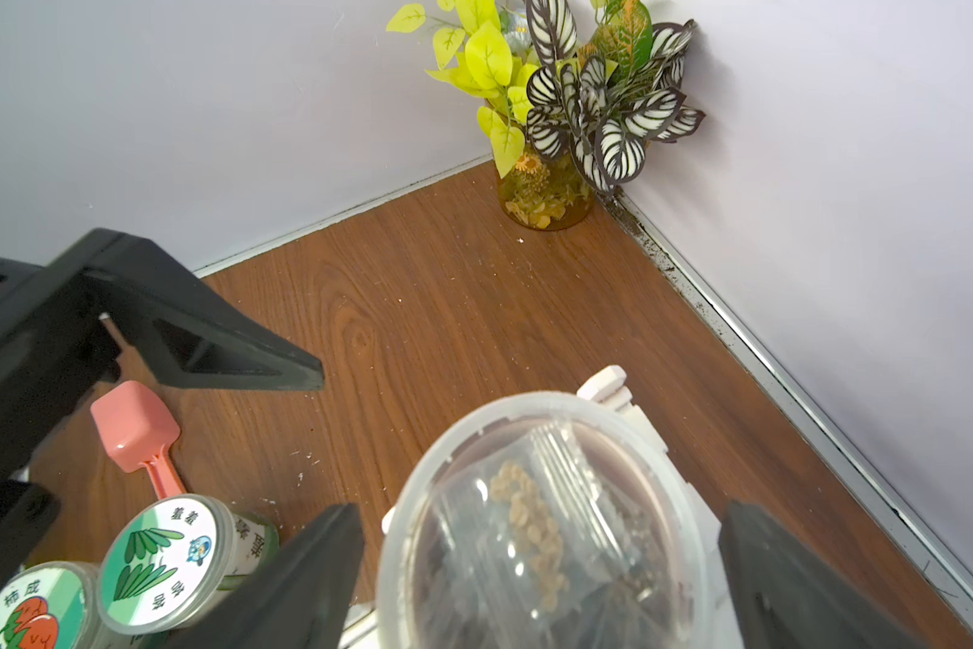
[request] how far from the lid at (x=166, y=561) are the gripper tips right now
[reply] About 14.4 inches from the lid at (x=166, y=561).
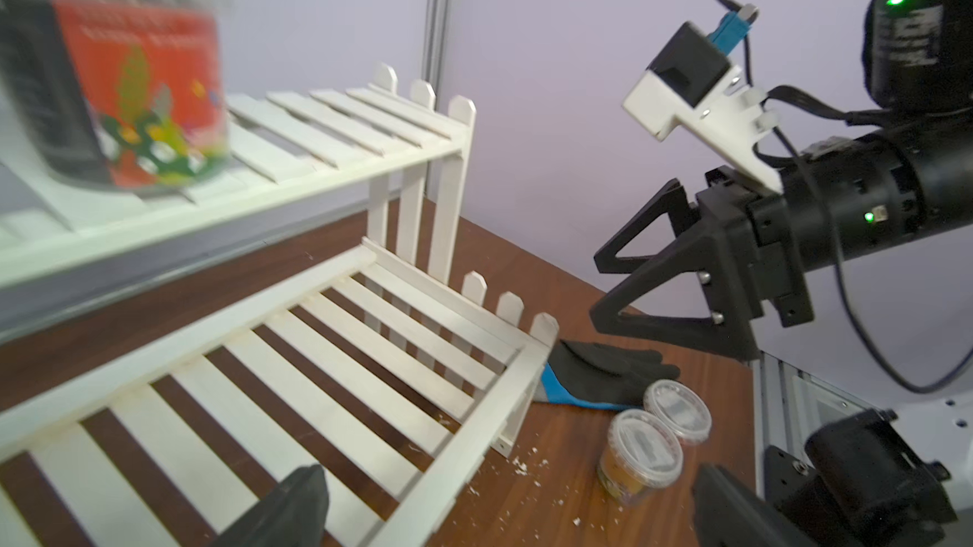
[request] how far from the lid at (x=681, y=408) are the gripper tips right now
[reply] About 15.4 inches from the lid at (x=681, y=408).
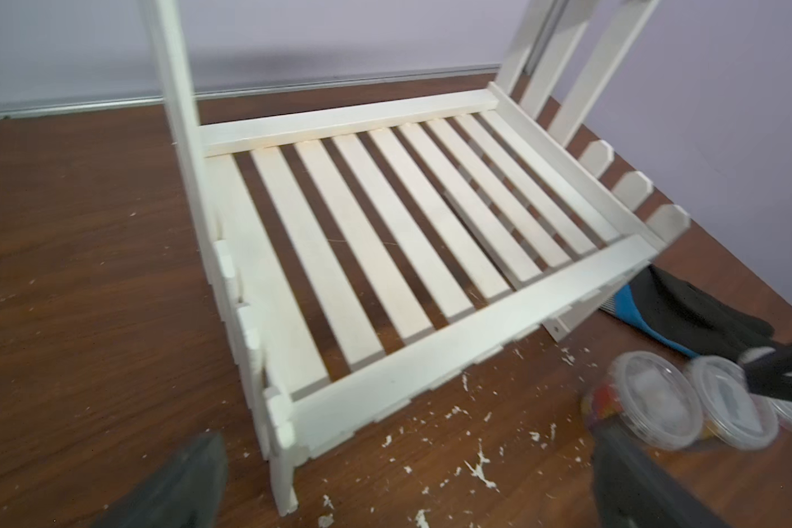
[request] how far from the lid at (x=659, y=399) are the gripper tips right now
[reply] About 12.0 inches from the lid at (x=659, y=399).
